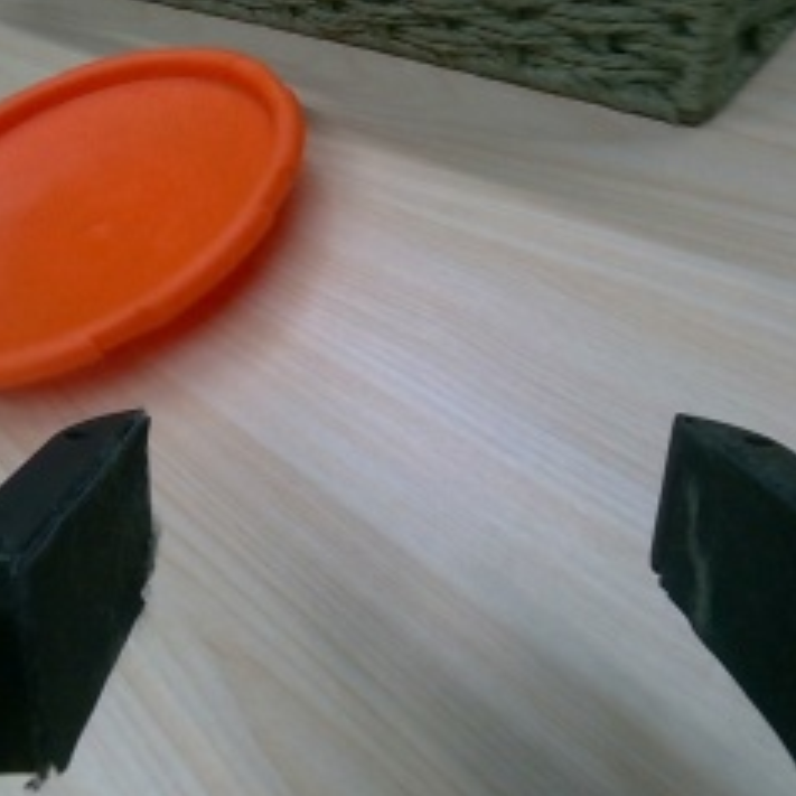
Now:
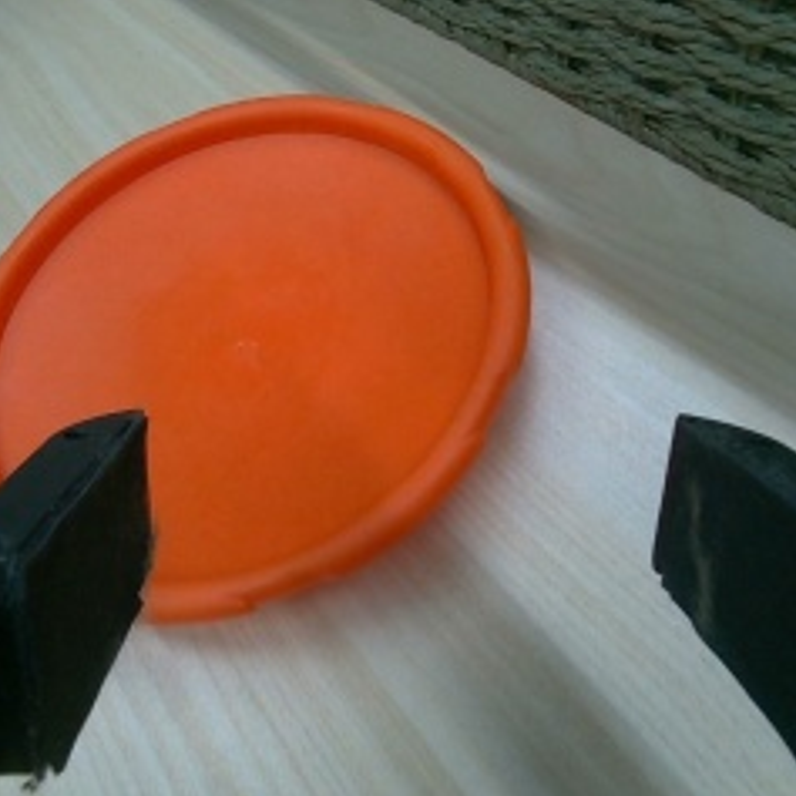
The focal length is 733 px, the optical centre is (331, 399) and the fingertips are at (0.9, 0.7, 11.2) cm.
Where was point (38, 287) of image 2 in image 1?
out of view
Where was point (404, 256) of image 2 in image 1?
[217, 141]
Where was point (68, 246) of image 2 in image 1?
out of view
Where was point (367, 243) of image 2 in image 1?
[193, 144]
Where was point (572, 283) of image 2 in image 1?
[346, 142]
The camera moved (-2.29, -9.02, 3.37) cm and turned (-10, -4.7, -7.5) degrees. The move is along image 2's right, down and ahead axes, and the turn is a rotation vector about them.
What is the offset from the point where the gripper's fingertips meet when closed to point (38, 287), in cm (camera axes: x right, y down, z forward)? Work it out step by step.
In image 1: out of view, so can't triangulate
Depth by eye ≈ 21.0 cm
Right of the camera = (x − centre x) × depth / focal length = (38 − 331) × 21.0 / 733 = -8.4 cm
Down from the camera = (y − centre y) × depth / focal length = (287 − 399) × 21.0 / 733 = -3.2 cm
From the fingertips = (right, down, depth) − fingertips = (-8.4, -3.2, 21.0) − (0.9, 0.7, 11.2) = (-9.3, -3.9, 9.8) cm
Is that point where the fingertips would close? no
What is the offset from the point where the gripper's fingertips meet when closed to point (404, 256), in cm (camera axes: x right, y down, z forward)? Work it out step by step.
In image 1: (217, 141)
Lens distortion: small
With the camera's turn undone = (217, 141) rotated by (10, 4.7, 7.5) degrees = (317, -21)
Disparity in y = -21 − 256 = -277 px
Pixels from centre = -21 − 399 = -420 px
Depth = (focal length × move down − pixels from centre × move ahead) / disparity = (733 × (-9.02) − (-420) × 3.37) / (-277) = (-6611.66 − (-1415.4)) / (-277) = -5196.26 / (-277) = 18.8 cm
Right of the camera = (x − centre x) × depth / focal length = (404 − 331) × 18.8 / 733 = 1.9 cm
Down from the camera = (y − centre y) × depth / focal length = (256 − 399) × 18.8 / 733 = -3.7 cm
From the fingertips = (right, down, depth) − fingertips = (1.9, -3.7, 18.8) − (0.9, 0.7, 11.2) = (1.0, -4.4, 7.6) cm
Is that point where the fingertips would close? no
